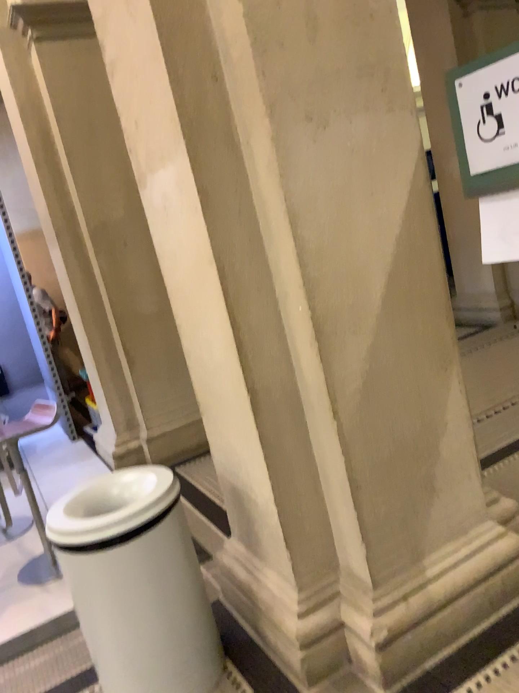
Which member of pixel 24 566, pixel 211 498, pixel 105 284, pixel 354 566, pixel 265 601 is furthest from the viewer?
pixel 105 284

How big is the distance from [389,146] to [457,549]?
1.38 m

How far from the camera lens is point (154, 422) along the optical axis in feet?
13.8

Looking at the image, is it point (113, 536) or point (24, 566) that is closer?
point (113, 536)

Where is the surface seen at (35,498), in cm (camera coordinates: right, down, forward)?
(-161, 110, 411)

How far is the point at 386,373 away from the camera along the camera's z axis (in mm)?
1854

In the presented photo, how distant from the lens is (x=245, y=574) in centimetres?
222

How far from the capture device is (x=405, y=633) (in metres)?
1.86

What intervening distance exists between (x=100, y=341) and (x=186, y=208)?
266 cm

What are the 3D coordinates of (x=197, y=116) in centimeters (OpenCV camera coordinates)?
(-19, -67, 170)

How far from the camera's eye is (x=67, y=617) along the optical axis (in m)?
2.59

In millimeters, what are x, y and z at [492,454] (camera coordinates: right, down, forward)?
(1309, 623, 3256)

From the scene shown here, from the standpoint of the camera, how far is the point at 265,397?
186 centimetres

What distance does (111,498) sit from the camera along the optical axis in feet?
6.70

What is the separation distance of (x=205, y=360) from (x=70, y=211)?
249 cm

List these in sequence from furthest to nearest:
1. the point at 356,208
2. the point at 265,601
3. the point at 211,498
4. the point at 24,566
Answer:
1. the point at 211,498
2. the point at 24,566
3. the point at 265,601
4. the point at 356,208

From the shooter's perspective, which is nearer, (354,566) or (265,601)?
(354,566)

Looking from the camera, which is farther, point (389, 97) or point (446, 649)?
point (446, 649)

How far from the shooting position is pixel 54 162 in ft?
13.1

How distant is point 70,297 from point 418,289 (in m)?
3.00

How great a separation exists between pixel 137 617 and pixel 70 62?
3.54 meters

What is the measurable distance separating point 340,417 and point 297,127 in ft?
2.85

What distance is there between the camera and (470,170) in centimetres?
185
